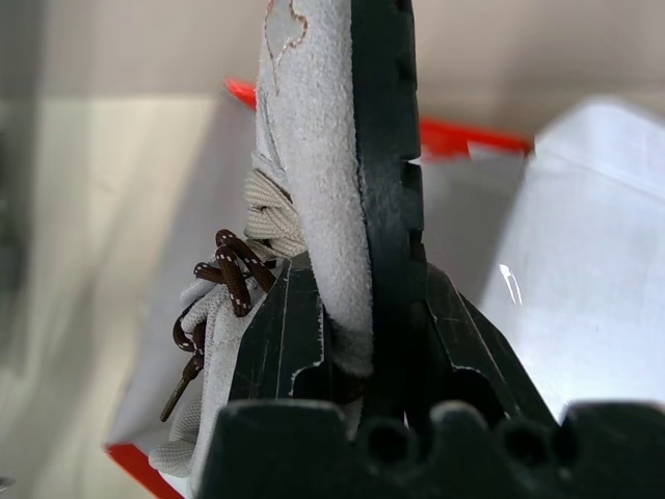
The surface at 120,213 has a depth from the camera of 33.7 cm.
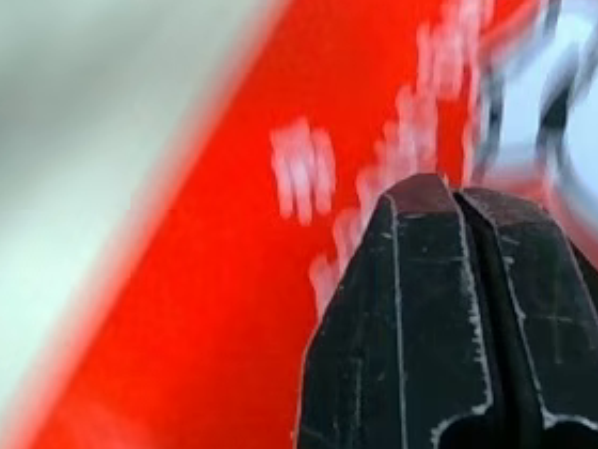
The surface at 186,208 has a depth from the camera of 13.3 cm.
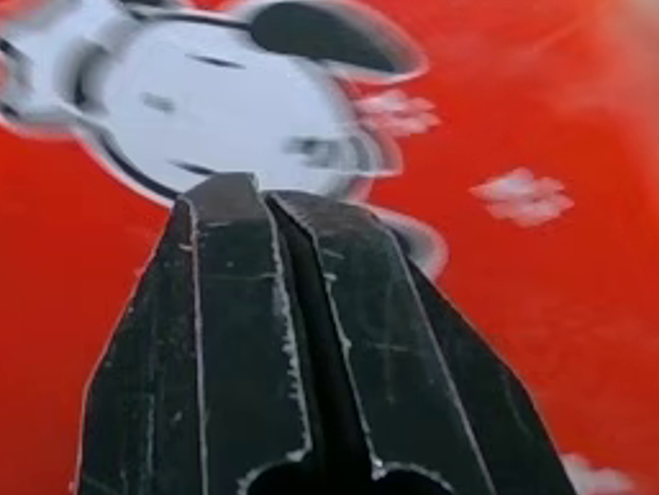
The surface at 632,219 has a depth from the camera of 15.8 cm.
